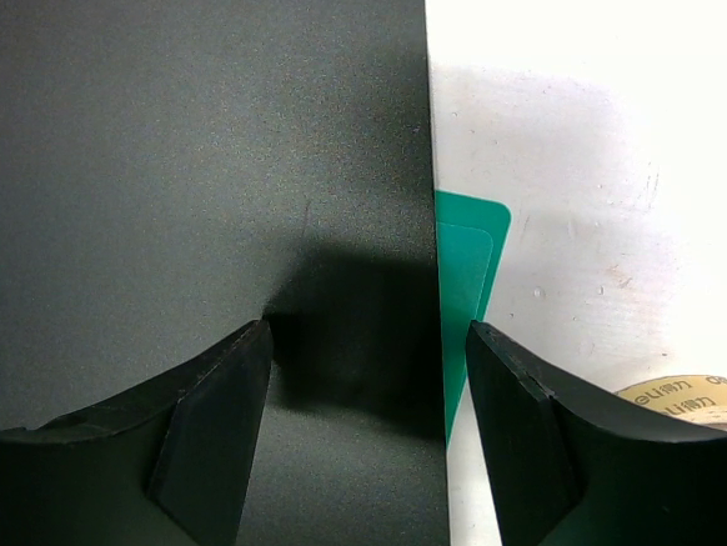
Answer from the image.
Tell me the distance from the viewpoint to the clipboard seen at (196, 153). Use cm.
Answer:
I'd say 13.9 cm.
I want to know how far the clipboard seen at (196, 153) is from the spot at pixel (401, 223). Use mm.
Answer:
62 mm or so.
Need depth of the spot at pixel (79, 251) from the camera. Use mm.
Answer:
150 mm from the camera.
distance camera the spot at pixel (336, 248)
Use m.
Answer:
Close to 0.146 m.
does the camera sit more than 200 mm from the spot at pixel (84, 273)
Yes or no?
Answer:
no
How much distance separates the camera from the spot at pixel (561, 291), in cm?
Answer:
Depth: 14.9 cm.
